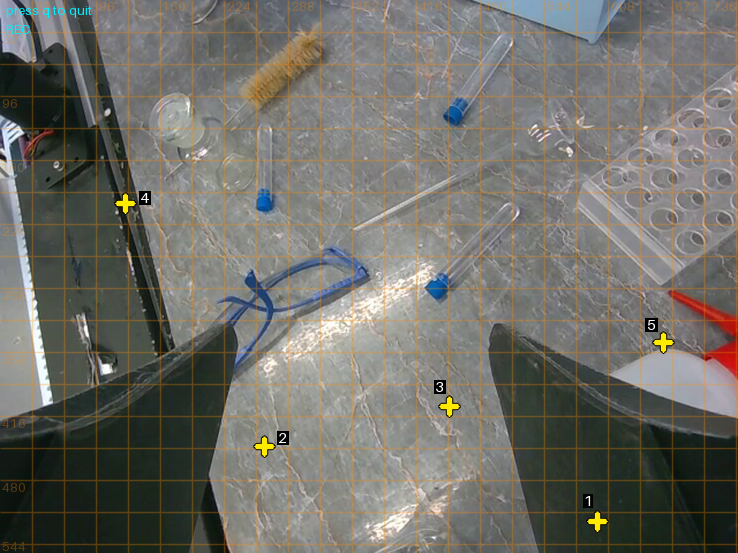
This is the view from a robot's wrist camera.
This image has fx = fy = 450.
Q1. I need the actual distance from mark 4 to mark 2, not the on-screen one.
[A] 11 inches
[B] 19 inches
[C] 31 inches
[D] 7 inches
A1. A

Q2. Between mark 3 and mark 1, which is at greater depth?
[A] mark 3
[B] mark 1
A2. A

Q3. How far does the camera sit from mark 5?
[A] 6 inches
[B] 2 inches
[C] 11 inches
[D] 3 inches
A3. C

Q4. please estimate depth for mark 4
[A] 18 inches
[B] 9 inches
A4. A

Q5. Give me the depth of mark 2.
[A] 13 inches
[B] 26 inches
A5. A

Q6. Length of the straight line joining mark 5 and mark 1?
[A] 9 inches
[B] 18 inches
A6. A

